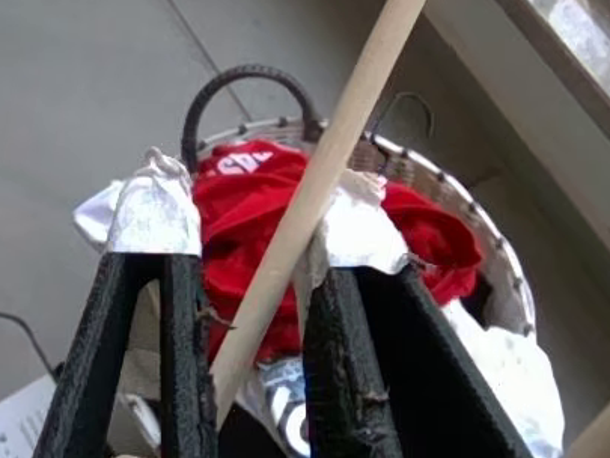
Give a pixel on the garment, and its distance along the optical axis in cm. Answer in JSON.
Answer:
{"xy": [442, 246], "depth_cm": 84.7}

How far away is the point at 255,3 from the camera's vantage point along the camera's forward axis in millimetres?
1365

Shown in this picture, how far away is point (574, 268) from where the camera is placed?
1.246 m

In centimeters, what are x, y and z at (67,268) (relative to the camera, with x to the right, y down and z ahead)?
(-30.3, 5.0, 121.5)

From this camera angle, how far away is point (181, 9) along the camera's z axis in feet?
4.456

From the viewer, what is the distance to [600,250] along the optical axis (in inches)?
47.18

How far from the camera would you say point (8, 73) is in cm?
131.1

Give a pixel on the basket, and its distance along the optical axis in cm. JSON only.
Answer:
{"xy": [503, 267], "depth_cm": 87.8}

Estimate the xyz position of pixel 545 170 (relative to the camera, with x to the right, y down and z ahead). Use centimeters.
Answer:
(27.8, -6.9, 120.9)

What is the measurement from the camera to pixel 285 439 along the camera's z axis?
2.622 ft

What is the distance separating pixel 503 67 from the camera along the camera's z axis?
116.5 centimetres

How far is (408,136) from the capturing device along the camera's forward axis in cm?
130.9
